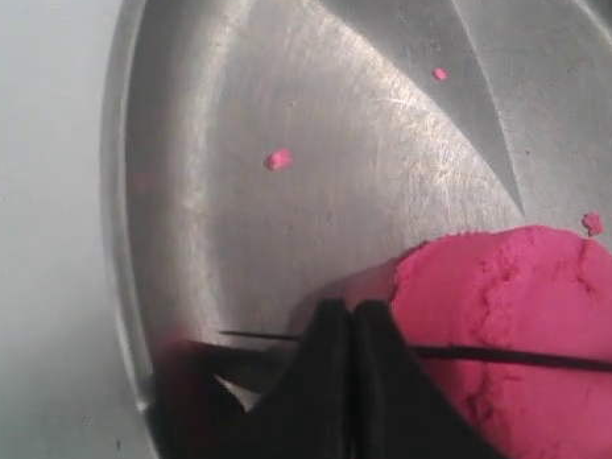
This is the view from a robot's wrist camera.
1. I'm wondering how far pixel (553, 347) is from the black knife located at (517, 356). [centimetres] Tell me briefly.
1.1 cm
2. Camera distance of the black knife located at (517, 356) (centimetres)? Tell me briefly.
The depth is 12.7 cm.
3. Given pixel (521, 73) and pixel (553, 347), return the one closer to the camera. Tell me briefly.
Pixel (553, 347) is the nearer one.
